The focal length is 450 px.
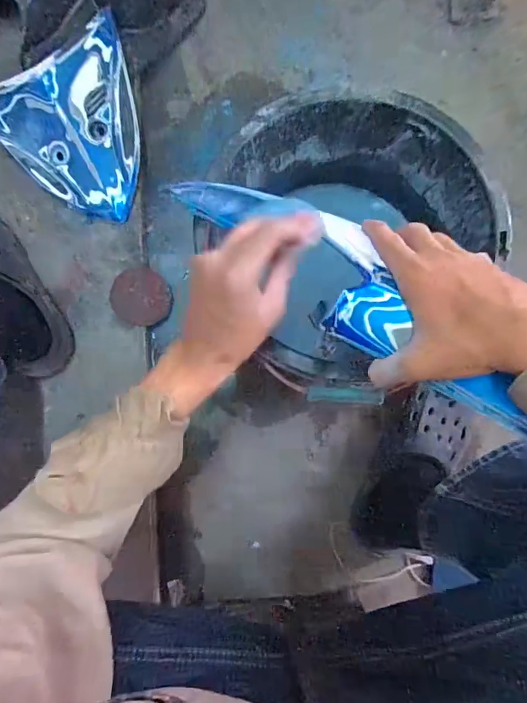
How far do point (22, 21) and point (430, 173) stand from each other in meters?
0.702

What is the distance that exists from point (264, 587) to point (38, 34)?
3.147 feet

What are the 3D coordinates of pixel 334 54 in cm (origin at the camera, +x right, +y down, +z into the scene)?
(12.5, -52.1, 83.1)

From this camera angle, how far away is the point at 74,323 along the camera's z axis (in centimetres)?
69.3

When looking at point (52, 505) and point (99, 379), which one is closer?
point (52, 505)

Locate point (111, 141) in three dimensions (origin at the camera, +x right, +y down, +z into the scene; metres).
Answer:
(-0.241, -0.330, 0.732)

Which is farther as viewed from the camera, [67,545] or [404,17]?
[404,17]

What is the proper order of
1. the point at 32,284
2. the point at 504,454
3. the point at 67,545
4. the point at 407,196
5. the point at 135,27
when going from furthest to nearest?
the point at 135,27
the point at 32,284
the point at 407,196
the point at 504,454
the point at 67,545

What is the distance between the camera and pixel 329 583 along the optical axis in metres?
0.658

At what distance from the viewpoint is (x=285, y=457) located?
0.706 metres

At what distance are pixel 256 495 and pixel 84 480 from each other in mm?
413

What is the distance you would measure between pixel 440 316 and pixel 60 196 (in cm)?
64.8

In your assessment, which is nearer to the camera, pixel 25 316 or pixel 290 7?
pixel 25 316

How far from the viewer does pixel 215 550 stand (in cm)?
67.6

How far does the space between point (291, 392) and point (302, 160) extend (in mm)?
326

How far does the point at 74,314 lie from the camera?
0.698 meters

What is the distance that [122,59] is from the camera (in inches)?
30.27

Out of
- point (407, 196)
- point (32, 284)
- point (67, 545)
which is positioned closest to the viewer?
point (67, 545)

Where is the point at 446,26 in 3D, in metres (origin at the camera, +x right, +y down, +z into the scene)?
(0.315, -0.557, 0.819)

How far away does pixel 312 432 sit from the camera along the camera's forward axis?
2.304ft

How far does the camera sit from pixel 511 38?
0.844 meters

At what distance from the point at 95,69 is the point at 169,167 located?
179mm

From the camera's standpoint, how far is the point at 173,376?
0.364 meters
